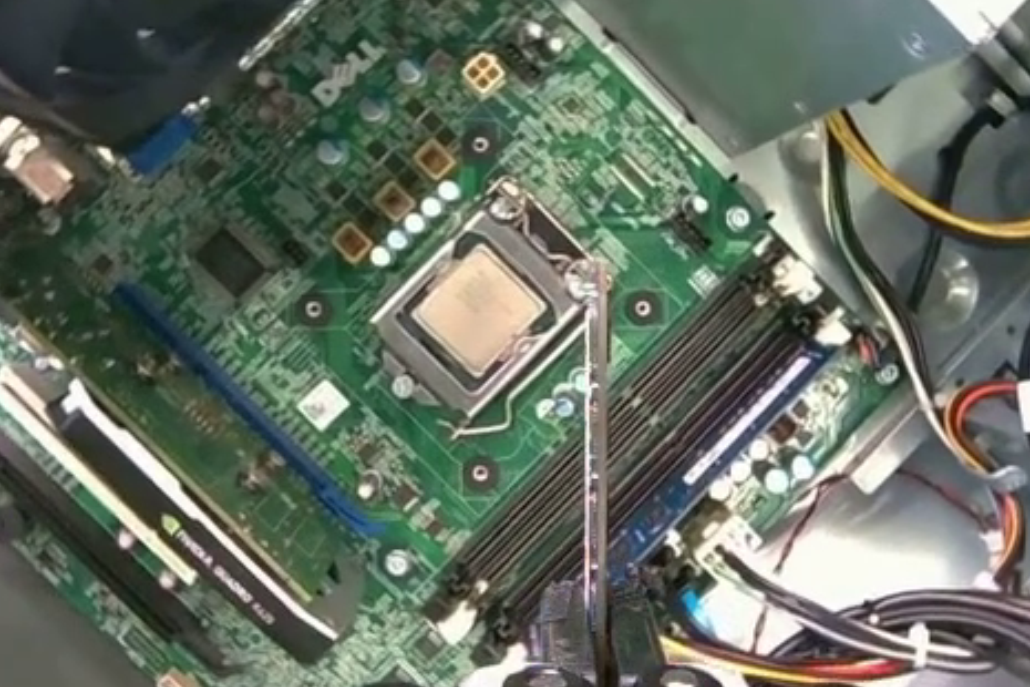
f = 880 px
**The CPU socket less wide than 4 centimetres? Reply YES or NO.**
NO

**Estimate the real-world distance between the green motherboard @ (315, 289) and the CPU socket @ (488, 309).**
roughly 5.6 centimetres

**Please report the distance between the lens and the CPU socket.**
27.8 centimetres, roughly.

